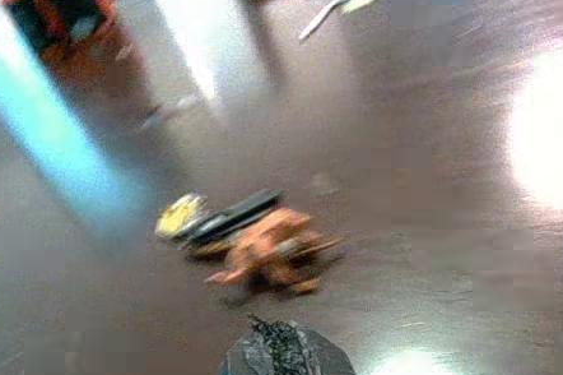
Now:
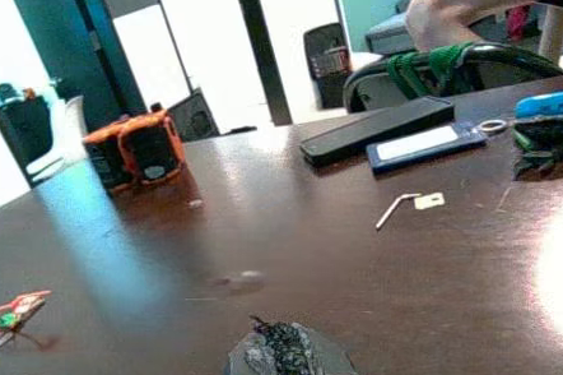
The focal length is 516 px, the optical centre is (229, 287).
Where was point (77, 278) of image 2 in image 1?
[4, 142]
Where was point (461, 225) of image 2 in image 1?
[396, 13]
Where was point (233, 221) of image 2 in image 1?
[163, 59]
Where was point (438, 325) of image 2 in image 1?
[360, 106]
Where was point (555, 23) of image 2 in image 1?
out of view
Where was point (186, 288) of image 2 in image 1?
[111, 127]
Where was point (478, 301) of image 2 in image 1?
[403, 77]
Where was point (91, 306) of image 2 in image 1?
[16, 163]
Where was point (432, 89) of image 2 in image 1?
out of view
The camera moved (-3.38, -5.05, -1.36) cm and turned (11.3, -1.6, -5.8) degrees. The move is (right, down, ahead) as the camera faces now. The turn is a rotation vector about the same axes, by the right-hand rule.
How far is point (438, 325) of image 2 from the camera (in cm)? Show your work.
Match in image 1: (360, 106)
Lens distortion: small
Without the rotation = (360, 106) rotated by (-11.3, 1.6, 5.8) degrees = (381, 227)
Shift in y = 227 - 325 = -98 px
Pixels from centre = 227 - 287 = -60 px
Depth = (focal length · move down - pixels from centre · move ahead) / shift = (516 · (-5.05) - (-60) · (-1.36)) / (-98) = (-2605.8 - 81.6) / (-98) = -2687.4 / (-98) = 27.4 cm
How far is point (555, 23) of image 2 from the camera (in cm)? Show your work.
Match in image 1: out of view, so can't triangulate
Depth ≈ 108.9 cm
